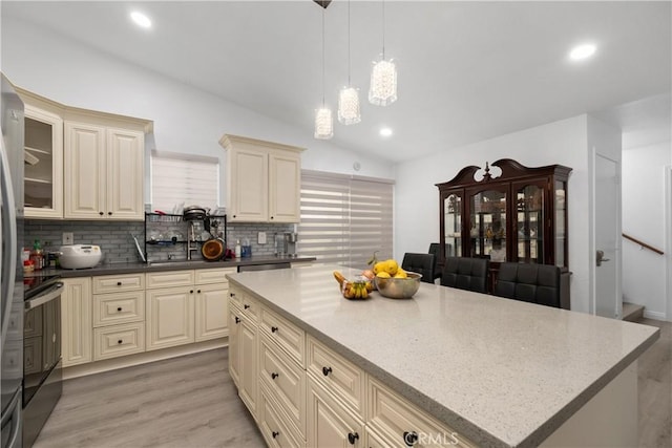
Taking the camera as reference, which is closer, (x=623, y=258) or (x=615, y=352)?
(x=615, y=352)

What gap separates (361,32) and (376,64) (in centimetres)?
108

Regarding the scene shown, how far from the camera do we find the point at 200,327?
303cm

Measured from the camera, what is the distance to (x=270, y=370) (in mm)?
1528

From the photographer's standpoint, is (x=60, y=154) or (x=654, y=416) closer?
(x=654, y=416)

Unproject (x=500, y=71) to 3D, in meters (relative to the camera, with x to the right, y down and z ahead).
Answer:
(1.47, -1.36, 2.65)

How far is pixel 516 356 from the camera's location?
2.73 feet

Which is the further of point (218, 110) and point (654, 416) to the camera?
point (218, 110)

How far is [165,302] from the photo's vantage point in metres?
2.86

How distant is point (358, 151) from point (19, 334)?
14.2 ft

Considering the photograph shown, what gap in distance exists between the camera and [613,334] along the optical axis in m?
1.01

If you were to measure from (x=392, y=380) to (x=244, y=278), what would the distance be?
62.9 inches

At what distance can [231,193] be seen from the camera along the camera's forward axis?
137 inches

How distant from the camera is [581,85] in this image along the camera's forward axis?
2.68 meters

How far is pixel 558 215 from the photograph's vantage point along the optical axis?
3203mm

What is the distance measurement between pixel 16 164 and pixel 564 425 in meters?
2.24

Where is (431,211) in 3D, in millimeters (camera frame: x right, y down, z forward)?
(1491, -198, 4645)

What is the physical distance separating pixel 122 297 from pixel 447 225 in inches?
150

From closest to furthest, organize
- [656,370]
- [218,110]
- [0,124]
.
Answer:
[0,124] < [656,370] < [218,110]

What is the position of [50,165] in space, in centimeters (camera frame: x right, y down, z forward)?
(-251, -52, 261)

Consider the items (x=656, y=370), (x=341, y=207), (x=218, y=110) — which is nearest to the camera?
(x=656, y=370)

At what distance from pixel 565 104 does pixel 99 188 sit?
15.3 feet

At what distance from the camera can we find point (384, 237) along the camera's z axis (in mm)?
5215
